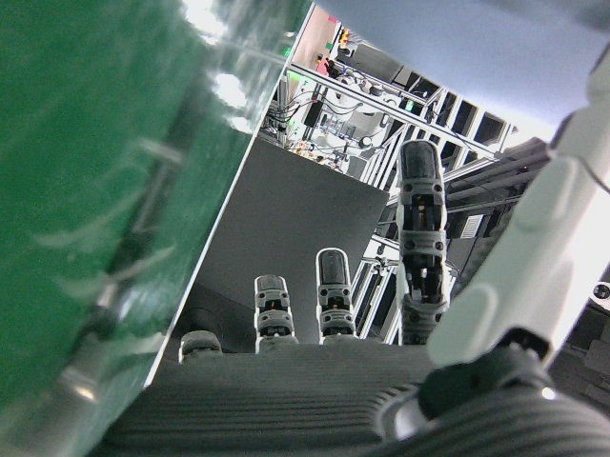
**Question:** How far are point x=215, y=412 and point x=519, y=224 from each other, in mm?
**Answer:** 61 millimetres

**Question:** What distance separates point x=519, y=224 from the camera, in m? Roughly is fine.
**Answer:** 0.08 metres

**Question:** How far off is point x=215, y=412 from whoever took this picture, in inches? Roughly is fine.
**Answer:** 3 inches

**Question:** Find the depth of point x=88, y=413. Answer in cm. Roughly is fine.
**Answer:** 12 centimetres

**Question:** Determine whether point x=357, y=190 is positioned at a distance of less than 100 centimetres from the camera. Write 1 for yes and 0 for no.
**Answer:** 1

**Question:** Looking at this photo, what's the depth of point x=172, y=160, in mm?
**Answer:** 98 millimetres

